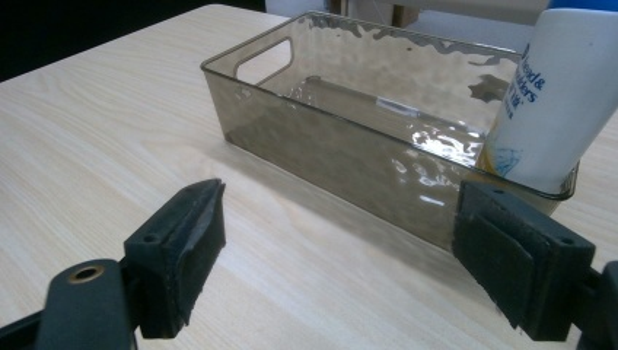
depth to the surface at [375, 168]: 20.3 cm.
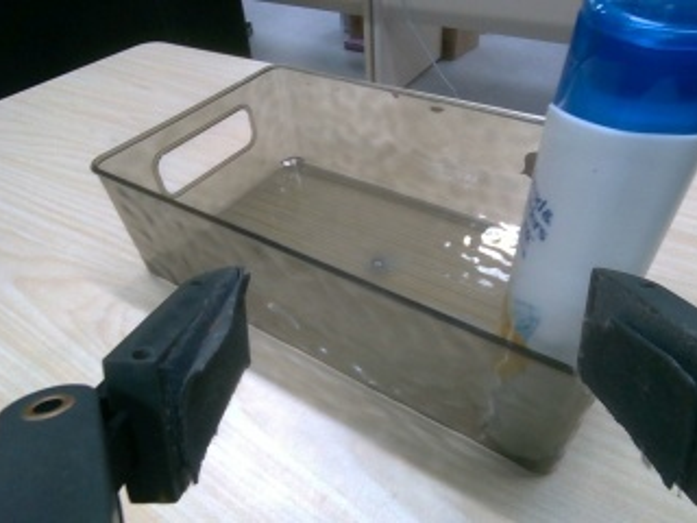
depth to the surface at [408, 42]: 163.9 cm.
